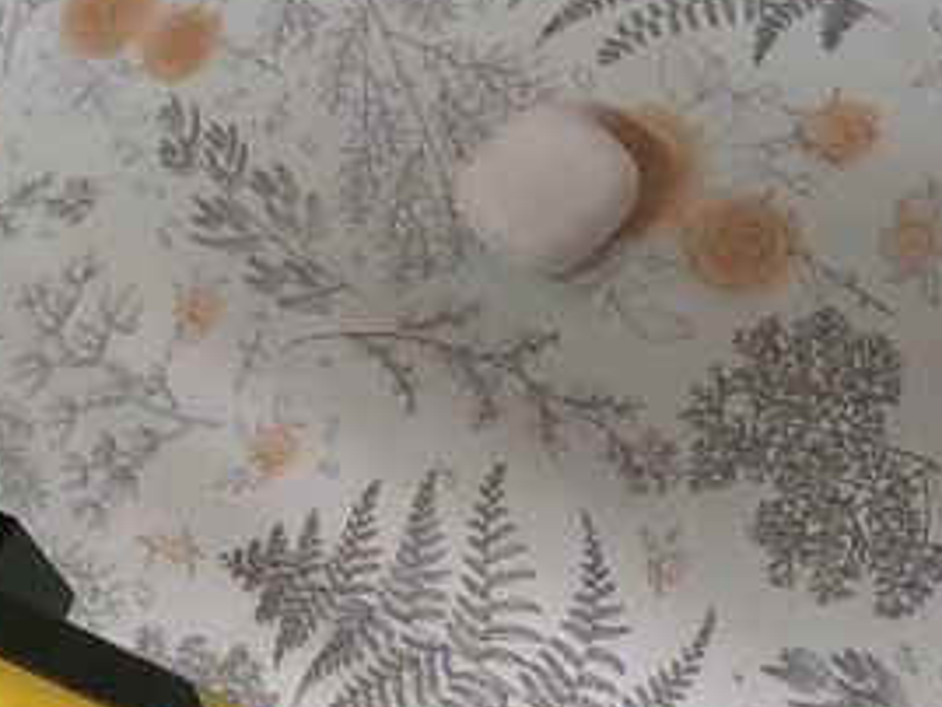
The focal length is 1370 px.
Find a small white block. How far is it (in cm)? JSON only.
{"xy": [544, 194], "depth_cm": 37.4}
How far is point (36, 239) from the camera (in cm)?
48.0
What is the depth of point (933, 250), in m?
0.347
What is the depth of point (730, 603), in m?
0.345
